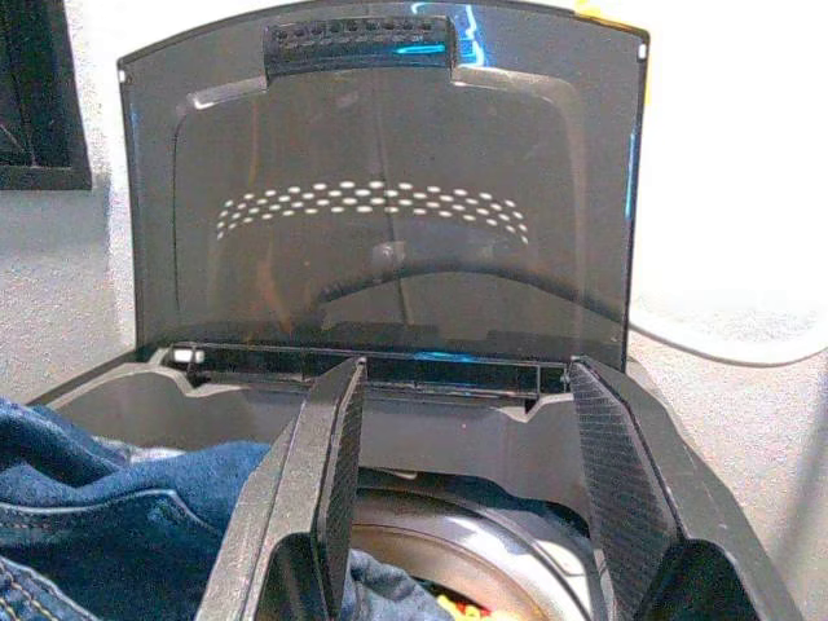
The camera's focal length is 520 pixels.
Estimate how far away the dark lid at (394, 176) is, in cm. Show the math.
True span ≈ 41.9 cm
Edges: (130, 164), (634, 188)
Span in pixels = sqrt((634 - 130)^2 + (188 - 164)^2) = 505 px
Depth = focal length * true span / span in pixels = 520 * 41.9 / 505 = 43.1 cm
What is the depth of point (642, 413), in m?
0.084
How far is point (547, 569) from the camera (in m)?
0.405
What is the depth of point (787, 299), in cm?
55.3
